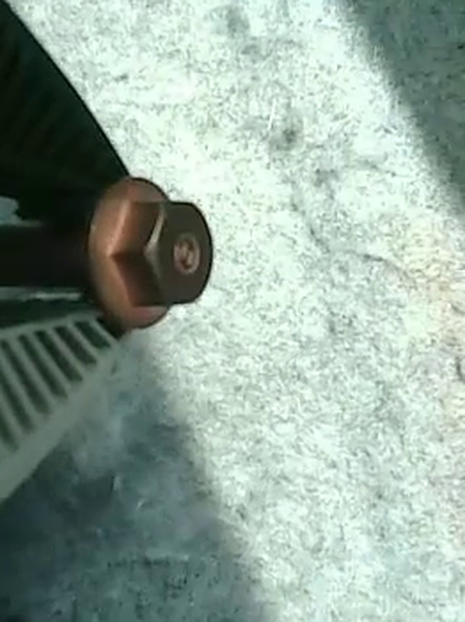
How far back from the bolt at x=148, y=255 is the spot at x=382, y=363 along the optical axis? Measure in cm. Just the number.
8.6

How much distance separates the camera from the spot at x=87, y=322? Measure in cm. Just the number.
11.2

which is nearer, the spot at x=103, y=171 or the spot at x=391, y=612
spot at x=103, y=171

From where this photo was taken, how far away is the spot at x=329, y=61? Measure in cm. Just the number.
20.3

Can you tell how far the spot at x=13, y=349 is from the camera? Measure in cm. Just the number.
9.7

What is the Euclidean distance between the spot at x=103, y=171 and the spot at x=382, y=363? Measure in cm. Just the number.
10.3

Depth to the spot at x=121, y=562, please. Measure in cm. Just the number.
20.1

